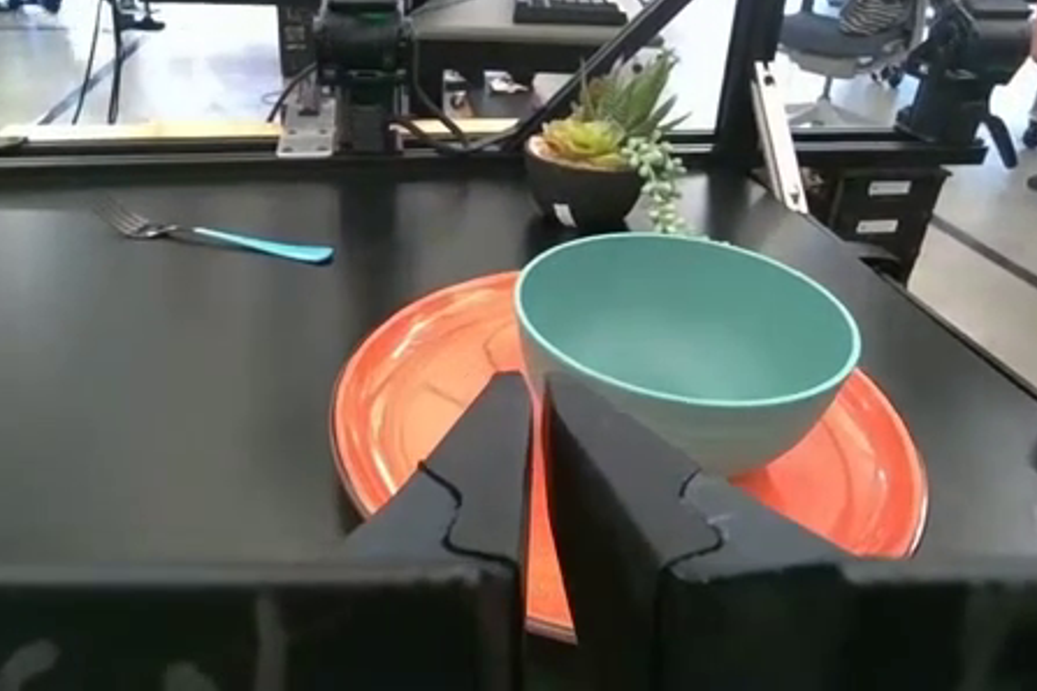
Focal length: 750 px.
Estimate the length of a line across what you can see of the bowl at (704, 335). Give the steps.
Physical size ≈ 14.7 cm
Edge pixels: (526, 267), (828, 405)
Size in the image = sqrt((828 - 526)^2 + (405 - 267)^2) = 332 px
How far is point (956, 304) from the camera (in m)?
2.132
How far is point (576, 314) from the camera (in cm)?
39.0
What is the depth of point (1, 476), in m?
0.340
